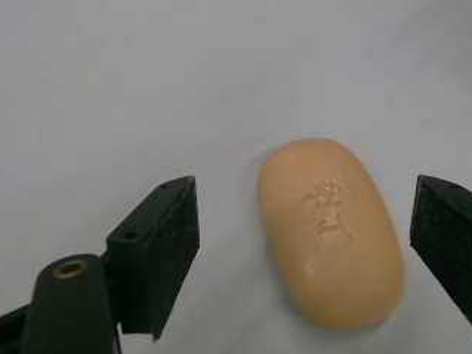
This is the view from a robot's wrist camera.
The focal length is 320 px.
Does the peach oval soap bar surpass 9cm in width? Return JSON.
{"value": false}
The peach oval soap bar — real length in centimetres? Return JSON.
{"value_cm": 8.9}
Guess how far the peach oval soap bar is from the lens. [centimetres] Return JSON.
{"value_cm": 13.5}
